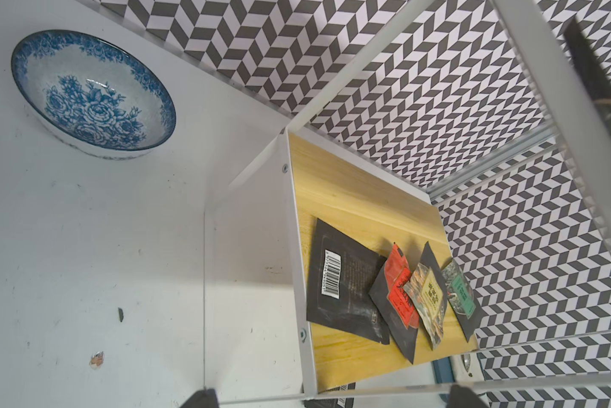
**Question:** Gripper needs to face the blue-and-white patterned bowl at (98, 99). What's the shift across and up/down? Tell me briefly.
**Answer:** 0.225 m left and 0.068 m up in the tool frame.

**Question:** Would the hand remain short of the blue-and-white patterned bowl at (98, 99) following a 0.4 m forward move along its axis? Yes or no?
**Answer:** No.

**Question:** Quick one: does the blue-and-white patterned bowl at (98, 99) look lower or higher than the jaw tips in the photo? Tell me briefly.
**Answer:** The blue-and-white patterned bowl at (98, 99) is higher in the photo.

